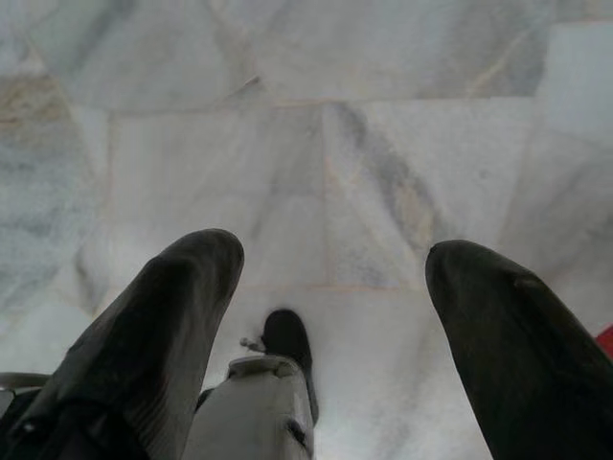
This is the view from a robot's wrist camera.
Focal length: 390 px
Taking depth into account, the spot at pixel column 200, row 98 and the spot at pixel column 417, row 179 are 407 millimetres apart.
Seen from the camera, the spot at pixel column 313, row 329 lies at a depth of 644 millimetres.
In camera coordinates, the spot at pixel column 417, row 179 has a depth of 649 millimetres.
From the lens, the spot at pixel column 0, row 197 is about 708 millimetres away.
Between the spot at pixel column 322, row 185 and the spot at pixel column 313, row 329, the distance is 242 millimetres.
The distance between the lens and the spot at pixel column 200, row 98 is 689 millimetres.
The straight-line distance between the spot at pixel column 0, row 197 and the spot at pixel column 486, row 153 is 868 millimetres.
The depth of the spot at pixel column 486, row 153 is 644 millimetres.
